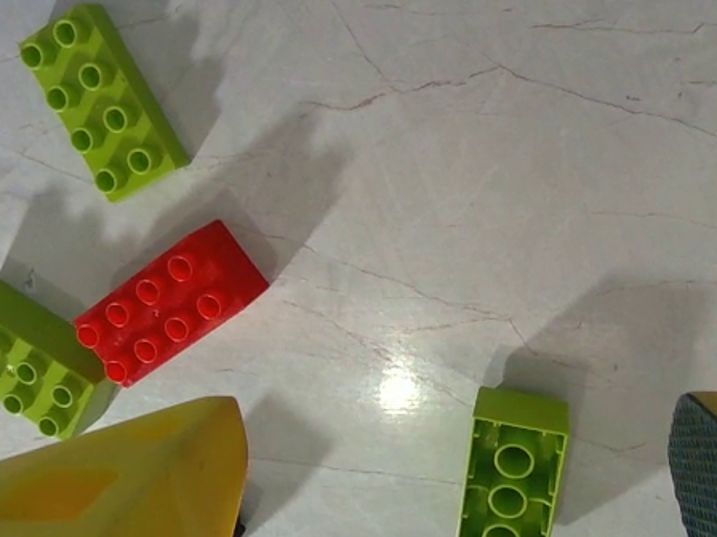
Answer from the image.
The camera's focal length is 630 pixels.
Input: What distance lies between the lime-green brick at pixel (x=509, y=502) and the tips of the gripper? In millimeters, please. No need to be exact.
Output: 143
